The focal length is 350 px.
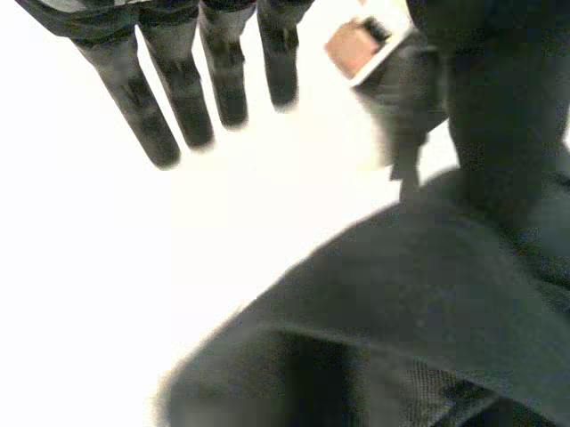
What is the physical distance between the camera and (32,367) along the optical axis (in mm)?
478

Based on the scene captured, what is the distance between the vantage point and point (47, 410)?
0.467 meters

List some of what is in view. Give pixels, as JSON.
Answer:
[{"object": "shorts", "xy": [427, 294]}]

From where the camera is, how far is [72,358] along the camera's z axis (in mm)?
510
